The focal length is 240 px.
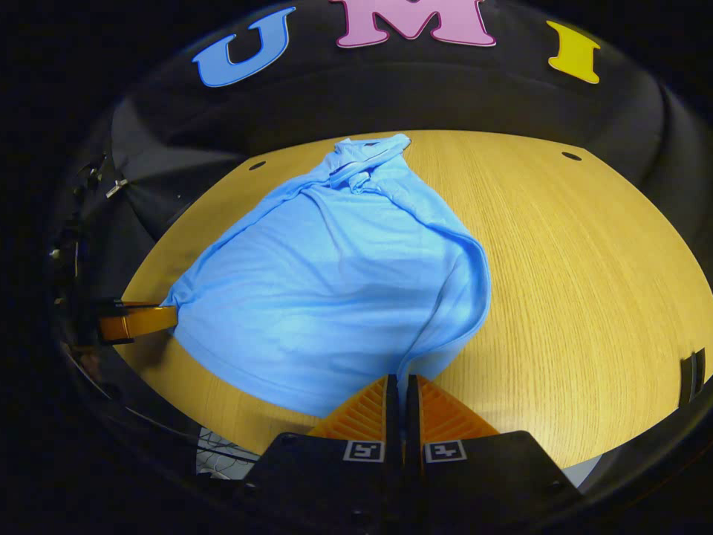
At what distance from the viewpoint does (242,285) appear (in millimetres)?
231

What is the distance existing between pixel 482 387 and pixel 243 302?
221 mm

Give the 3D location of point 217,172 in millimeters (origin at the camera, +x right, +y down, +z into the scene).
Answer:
(-486, -356, 647)

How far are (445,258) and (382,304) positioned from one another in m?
0.075

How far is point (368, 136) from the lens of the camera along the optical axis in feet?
1.802

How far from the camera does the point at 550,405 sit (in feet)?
0.308

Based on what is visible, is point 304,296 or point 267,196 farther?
point 267,196

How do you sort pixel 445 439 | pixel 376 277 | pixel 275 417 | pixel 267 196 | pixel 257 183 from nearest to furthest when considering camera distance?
pixel 445 439
pixel 275 417
pixel 376 277
pixel 267 196
pixel 257 183

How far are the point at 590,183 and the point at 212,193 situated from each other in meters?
0.862

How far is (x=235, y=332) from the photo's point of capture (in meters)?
0.196

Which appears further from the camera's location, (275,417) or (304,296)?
(304,296)

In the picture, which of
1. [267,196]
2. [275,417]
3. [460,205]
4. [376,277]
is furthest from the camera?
[267,196]

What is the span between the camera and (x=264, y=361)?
6.83 inches

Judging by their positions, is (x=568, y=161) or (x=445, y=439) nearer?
(x=445, y=439)

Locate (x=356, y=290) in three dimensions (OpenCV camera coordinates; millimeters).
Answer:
(-1, 22, 202)

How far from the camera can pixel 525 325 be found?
0.468 ft

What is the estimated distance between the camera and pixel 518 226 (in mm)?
215

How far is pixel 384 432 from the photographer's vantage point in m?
0.076

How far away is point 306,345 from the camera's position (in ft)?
0.579

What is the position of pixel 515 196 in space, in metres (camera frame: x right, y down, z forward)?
(0.206, -0.112, 0.253)

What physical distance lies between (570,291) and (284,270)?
277mm

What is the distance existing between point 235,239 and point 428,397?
12.01 inches

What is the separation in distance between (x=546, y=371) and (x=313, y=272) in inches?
8.69
